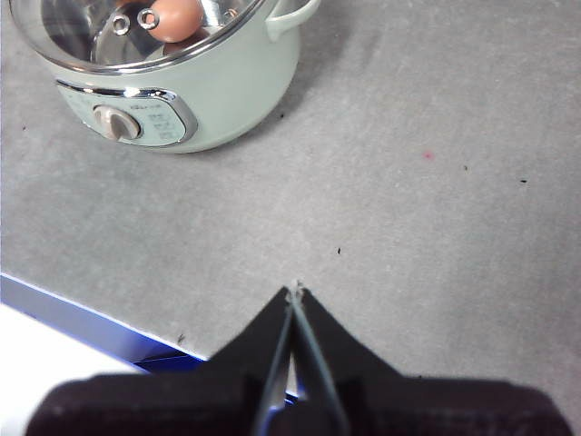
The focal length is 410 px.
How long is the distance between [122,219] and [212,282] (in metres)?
0.12

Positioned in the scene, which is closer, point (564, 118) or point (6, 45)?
point (564, 118)

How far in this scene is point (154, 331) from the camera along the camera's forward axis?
366 millimetres

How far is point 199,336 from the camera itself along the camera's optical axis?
360 mm

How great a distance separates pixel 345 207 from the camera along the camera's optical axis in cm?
39.3

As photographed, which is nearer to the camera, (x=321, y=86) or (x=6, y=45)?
(x=321, y=86)

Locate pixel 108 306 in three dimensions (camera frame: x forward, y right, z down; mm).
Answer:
(378, -174, 83)

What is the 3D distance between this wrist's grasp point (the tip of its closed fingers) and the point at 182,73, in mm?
248

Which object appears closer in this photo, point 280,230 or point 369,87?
point 280,230

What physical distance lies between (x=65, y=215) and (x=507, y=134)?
450 millimetres

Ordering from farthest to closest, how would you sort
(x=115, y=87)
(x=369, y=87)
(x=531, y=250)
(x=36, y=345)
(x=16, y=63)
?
(x=16, y=63) > (x=369, y=87) > (x=36, y=345) > (x=531, y=250) > (x=115, y=87)

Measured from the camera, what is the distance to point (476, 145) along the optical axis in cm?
40.3

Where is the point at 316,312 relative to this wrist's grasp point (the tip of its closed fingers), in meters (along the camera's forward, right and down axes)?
(-0.027, 0.005, -0.001)

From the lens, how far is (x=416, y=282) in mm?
359

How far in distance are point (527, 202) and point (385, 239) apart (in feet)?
0.44

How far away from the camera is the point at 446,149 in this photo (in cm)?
40.6

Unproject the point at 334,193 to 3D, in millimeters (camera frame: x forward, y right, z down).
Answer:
(400, 36, -22)

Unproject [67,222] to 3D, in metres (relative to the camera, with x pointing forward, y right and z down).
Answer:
(0.416, -0.233, 0.005)

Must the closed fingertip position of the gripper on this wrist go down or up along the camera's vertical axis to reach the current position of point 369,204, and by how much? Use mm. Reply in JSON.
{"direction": "up", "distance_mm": 37}

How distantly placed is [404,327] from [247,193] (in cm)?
19.4

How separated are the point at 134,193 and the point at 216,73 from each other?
164 millimetres

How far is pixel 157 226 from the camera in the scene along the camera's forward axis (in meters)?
0.41

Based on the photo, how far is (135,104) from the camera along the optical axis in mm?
336

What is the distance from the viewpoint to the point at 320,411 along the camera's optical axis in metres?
0.08

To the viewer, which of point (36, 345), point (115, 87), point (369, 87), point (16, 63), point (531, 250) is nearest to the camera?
point (115, 87)

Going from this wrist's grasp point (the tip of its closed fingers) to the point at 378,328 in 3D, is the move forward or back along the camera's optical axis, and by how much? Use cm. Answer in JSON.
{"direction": "forward", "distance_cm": 21.4}

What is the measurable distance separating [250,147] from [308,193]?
0.08m
